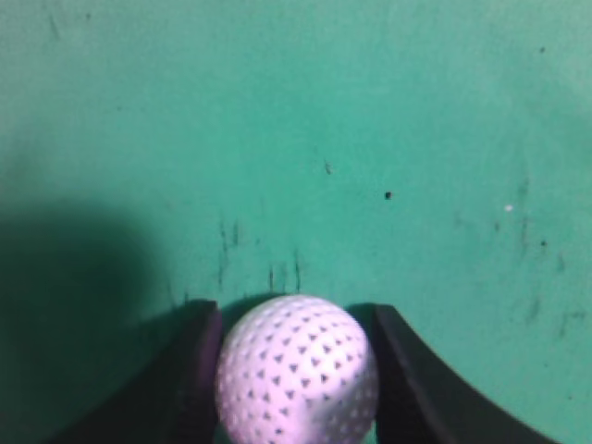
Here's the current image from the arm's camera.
Prompt: Can you tell how far the ball at 298,379 is from the camera?
Response: Approx. 101 millimetres

Prompt: Work out how far the ball at 298,379 is from point 569,356.
Response: Approx. 88 millimetres

Prompt: How far away does point 45,400 sit from the point where this was shot?
Response: Approx. 145 millimetres

Prompt: camera to point 578,274 distance pls
Response: Approx. 128 millimetres

